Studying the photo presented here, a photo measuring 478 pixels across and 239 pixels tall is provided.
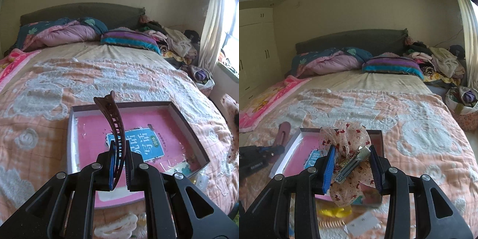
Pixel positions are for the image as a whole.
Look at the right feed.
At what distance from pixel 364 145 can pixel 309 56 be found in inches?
55.80

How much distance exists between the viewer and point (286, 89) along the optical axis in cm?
84.2

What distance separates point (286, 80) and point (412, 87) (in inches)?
51.83

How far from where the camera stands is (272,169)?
0.234 meters

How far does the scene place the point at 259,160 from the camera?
0.390 feet

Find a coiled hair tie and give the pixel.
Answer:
(331, 223)

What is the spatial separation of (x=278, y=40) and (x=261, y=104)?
2320mm

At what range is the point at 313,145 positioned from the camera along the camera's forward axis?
363mm

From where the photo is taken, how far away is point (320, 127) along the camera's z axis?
1.443 ft

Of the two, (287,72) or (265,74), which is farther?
(265,74)

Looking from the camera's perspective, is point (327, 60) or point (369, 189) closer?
point (369, 189)

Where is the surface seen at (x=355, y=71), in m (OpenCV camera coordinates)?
(-0.033, -0.532, 1.178)

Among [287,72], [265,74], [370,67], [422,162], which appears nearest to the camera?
[422,162]

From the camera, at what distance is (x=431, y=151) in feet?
0.962

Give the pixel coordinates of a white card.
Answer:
(364, 222)

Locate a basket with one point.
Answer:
(467, 106)

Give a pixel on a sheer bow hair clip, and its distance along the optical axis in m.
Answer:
[345,136], 0.135 m

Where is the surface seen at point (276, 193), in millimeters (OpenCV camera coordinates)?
(-48, 44, 42)

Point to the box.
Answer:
(287, 149)

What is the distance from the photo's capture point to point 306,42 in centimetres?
170.8

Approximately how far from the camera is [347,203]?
0.382 ft

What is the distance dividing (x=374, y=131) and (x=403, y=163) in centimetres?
13.6
